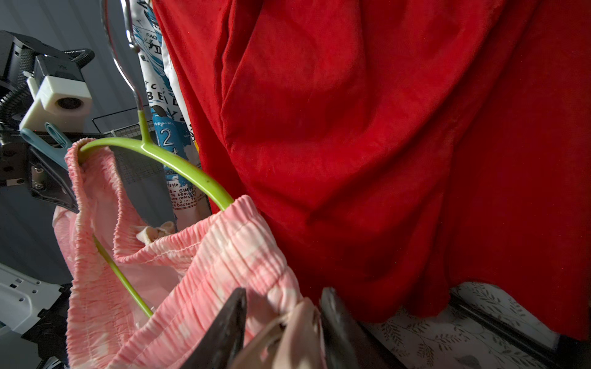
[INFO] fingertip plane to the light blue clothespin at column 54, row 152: 5.7 inches
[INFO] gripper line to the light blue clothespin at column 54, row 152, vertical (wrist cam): 0.6 inches up
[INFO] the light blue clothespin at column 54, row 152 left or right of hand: left
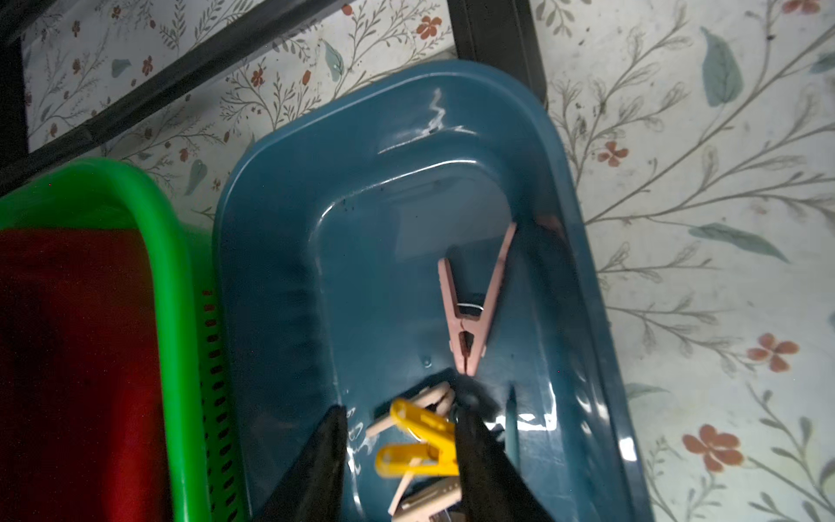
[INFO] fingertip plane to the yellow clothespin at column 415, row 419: 1.2 inches
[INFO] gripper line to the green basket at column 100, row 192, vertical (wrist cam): 1.9 inches up
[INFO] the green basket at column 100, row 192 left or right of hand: left
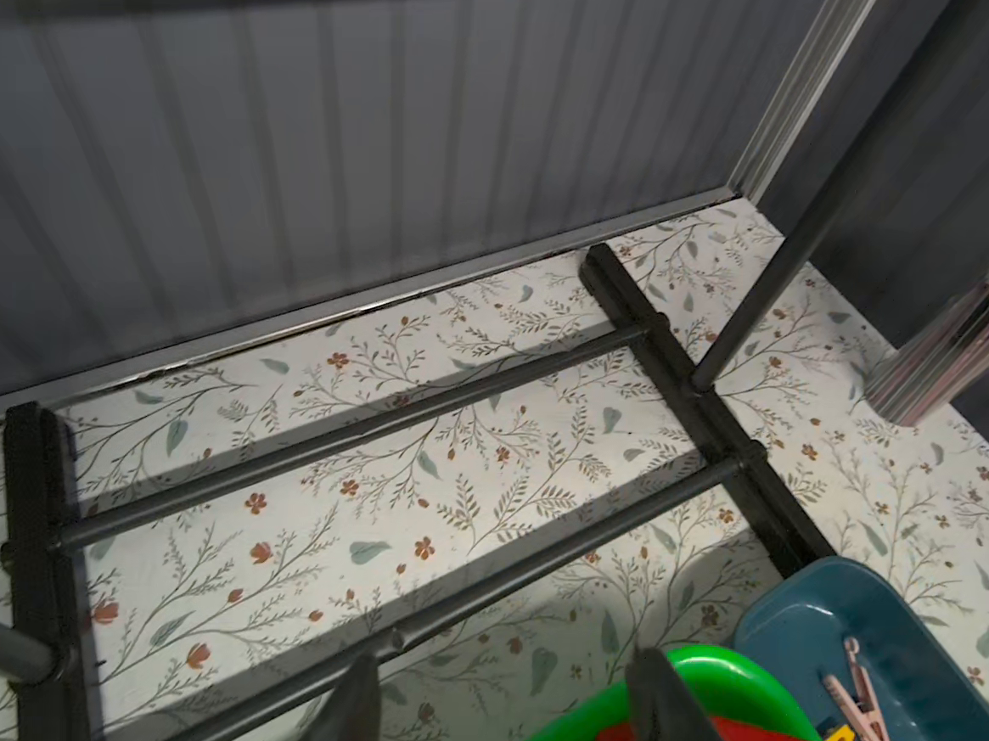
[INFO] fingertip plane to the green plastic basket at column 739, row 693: 6.7 inches
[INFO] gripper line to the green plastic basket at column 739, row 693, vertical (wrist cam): 10.1 inches down
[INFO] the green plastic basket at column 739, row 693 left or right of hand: right
